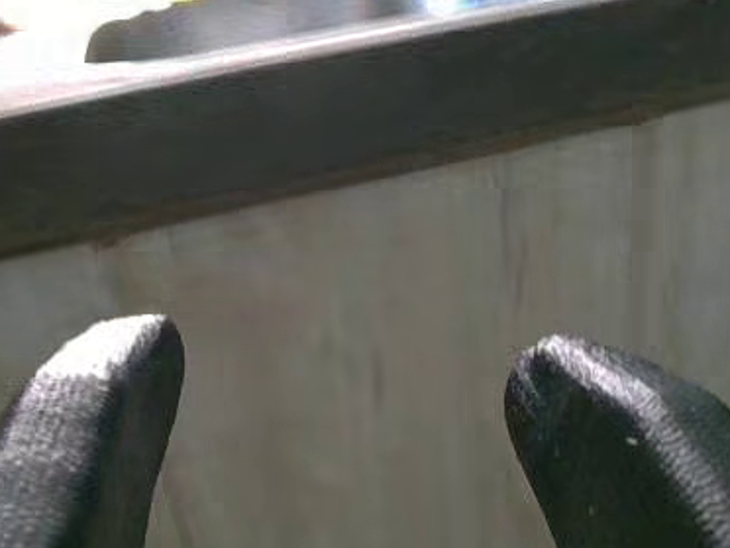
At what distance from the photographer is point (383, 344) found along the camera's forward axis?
0.599 metres

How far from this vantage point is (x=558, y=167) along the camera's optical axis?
573 mm

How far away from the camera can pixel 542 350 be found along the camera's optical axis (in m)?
0.101

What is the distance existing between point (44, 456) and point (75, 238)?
45.2 centimetres

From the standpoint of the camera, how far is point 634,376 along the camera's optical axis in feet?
0.279

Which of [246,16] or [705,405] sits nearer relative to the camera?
[705,405]

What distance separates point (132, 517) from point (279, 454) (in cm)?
55.5

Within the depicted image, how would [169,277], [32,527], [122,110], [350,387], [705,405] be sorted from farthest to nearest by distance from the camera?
[350,387]
[169,277]
[122,110]
[705,405]
[32,527]

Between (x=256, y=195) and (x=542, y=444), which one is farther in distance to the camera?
(x=256, y=195)

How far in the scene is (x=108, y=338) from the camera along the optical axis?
3.38 inches

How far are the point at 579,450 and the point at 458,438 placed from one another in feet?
1.920

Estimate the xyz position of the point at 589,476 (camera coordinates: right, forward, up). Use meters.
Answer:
(0.023, 0.085, -0.021)

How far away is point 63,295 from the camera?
1.679 ft

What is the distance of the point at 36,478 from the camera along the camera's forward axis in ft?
0.203

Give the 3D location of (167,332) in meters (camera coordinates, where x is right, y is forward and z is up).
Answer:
(-0.024, 0.096, -0.007)

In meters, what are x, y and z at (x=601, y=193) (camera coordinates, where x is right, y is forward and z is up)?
(0.168, 0.594, 0.058)

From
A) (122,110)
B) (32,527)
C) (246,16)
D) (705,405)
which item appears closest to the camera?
(32,527)

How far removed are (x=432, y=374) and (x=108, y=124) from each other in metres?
0.308

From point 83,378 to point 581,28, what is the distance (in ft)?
1.632

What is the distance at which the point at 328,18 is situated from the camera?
95.6 centimetres

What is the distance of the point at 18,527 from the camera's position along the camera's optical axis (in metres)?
0.058

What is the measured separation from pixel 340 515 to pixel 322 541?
0.029 m

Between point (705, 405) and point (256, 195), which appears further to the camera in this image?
point (256, 195)
